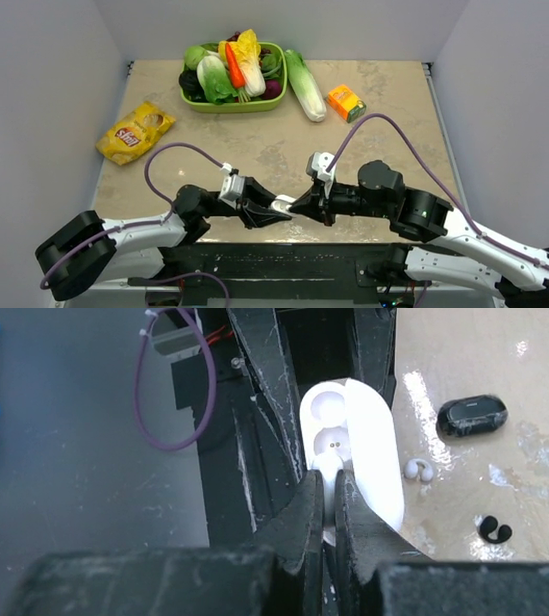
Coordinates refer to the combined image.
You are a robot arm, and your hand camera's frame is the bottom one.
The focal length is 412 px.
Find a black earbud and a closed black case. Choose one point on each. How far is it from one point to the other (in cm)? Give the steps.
Black earbud: pixel (495, 532), depth ≈ 37.6 cm
Closed black case: pixel (472, 415), depth ≈ 39.5 cm
Offset across the image ≈ 10.9 cm
Depth offset = 39.5 - 37.6 = 1.9 cm
Total distance = √(offset across the image² + depth offset²) = √(10.9² + 1.9²) = 11.1 cm
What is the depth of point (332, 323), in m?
0.195
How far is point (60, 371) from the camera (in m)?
0.523
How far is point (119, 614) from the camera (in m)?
0.031
